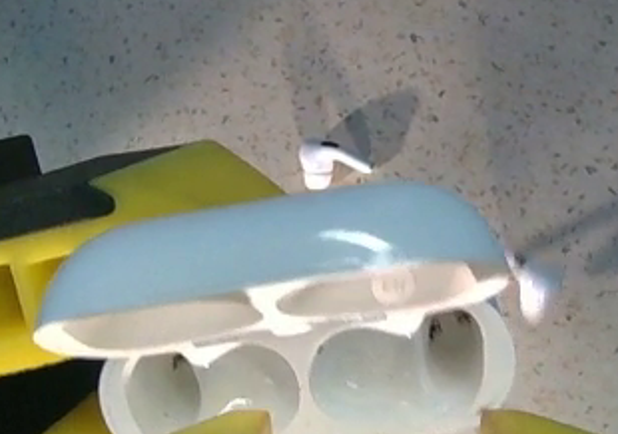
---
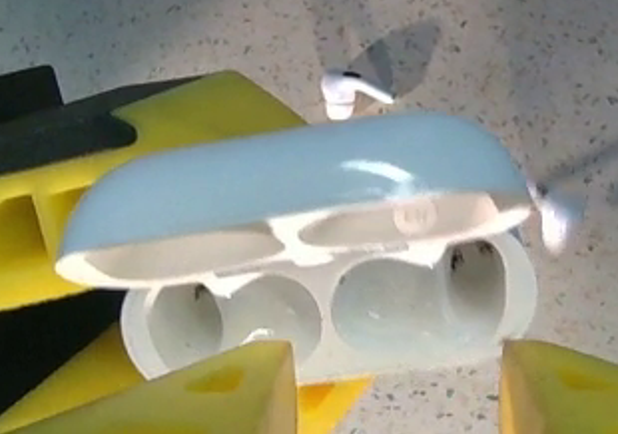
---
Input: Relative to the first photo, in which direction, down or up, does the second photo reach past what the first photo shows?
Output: down
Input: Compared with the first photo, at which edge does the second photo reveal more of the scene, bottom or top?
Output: bottom
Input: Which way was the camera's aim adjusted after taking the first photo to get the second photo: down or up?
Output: down
